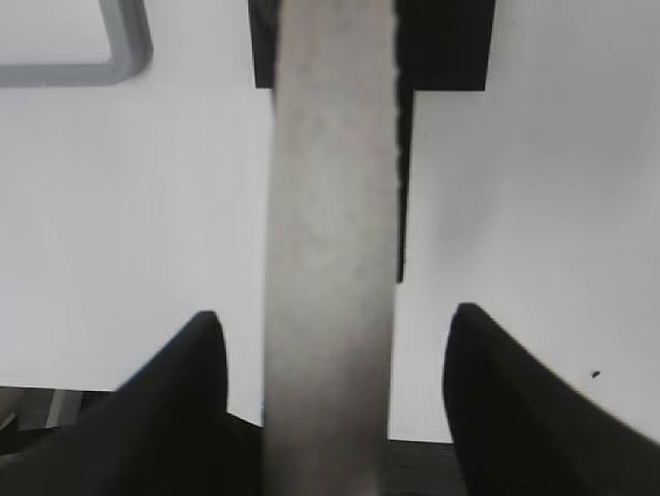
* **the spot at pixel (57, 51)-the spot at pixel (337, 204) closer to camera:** spot at pixel (337, 204)
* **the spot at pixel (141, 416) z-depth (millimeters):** 81
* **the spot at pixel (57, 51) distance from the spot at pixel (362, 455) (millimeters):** 177
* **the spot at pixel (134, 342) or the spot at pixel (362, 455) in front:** spot at pixel (362, 455)
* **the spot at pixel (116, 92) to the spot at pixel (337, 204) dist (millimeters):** 169
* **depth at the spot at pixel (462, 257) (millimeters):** 231
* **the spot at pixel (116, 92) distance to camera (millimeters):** 205
